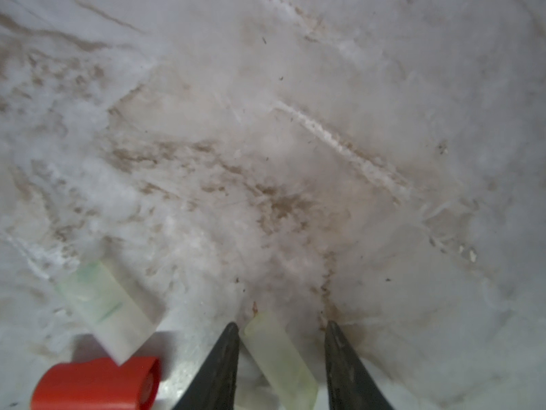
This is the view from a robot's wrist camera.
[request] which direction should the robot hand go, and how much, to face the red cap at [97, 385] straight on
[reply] 2.6 inches to the left and 0.2 inches down.
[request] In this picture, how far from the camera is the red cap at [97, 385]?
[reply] Approximately 3.3 inches.
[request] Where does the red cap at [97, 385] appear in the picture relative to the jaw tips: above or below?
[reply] Below.
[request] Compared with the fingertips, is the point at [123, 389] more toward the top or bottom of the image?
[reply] Bottom.
